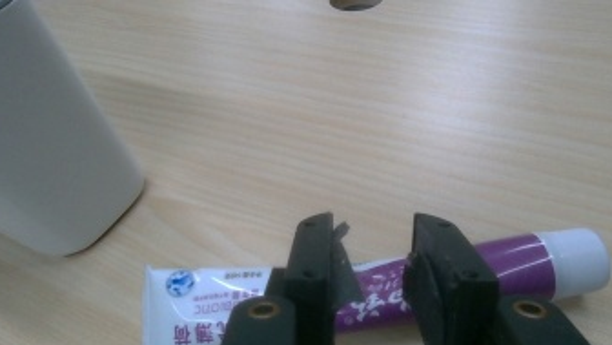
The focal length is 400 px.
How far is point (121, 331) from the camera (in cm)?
18.6
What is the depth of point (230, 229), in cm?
21.6
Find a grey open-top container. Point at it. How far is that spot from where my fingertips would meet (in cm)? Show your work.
Where the fingertips would meet: pixel (367, 242), depth ~ 11.2 cm
Grey open-top container: pixel (24, 137), depth ~ 16.7 cm
Ahead = object depth - fingertip depth = 16.7 - 11.2 = 5.5 cm
Right of the fingertips ~ -14.1 cm
Down from the fingertips ~ -4.1 cm
Distance = sqrt(ahead**2 + right**2 + down**2) = sqrt(5.5**2 + (-14.1)**2 + (-4.1)**2) = 15.7 cm
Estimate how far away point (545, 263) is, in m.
0.157
